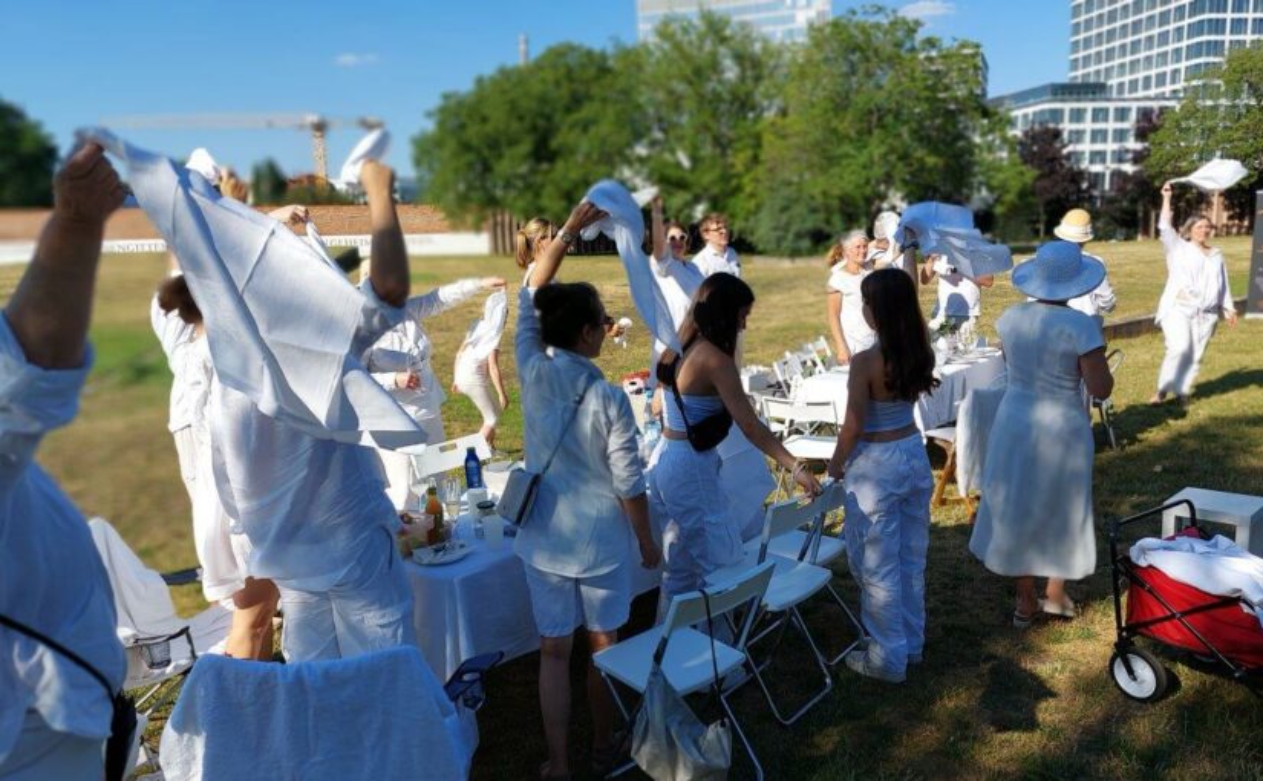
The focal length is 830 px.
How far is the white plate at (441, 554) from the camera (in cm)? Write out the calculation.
Edges: (412, 561), (471, 546)
Actual size: about 23.3 cm
Apparent size = sqrt((471 - 412)^2 + (561 - 546)^2) = 61 px
Distance from the camera = focal length * actual size / apparent size = 830 * 23.3 / 61 = 317.0 cm
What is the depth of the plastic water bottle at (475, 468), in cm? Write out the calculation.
Edges: (471, 447), (475, 488)
Actual size: about 19.5 cm
Apparent size = sqrt((475 - 471)^2 + (488 - 447)^2) = 41 px
Distance from the camera = focal length * actual size / apparent size = 830 * 19.5 / 41 = 394.8 cm
